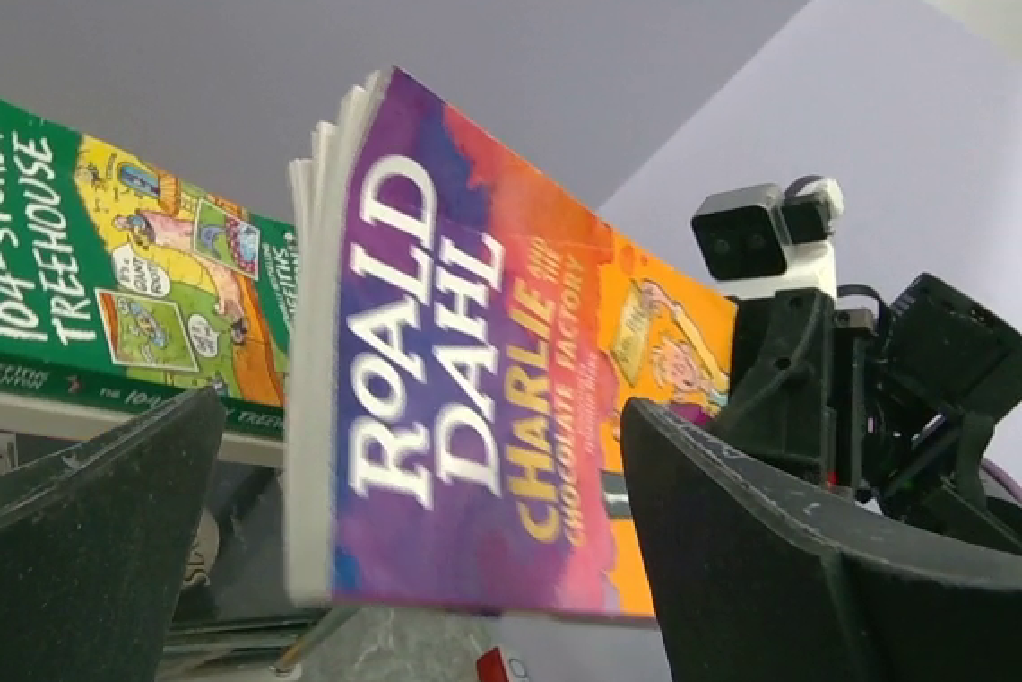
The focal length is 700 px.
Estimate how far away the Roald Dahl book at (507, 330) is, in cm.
19.8
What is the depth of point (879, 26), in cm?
81.4
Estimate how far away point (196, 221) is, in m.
0.358
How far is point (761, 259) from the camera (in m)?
0.352
